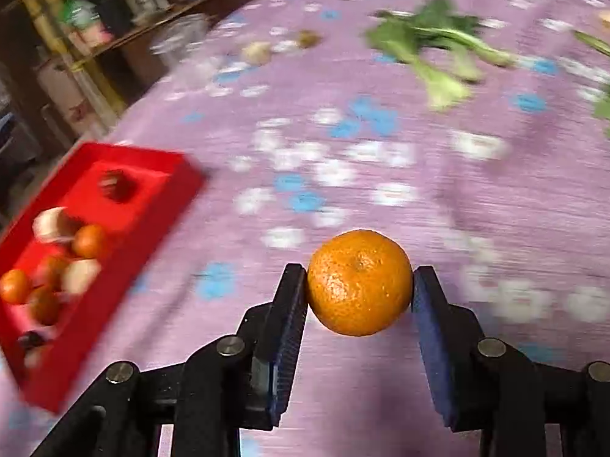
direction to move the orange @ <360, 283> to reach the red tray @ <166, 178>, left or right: left
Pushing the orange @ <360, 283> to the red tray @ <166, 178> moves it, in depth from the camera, farther
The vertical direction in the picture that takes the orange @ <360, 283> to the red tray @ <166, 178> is up.
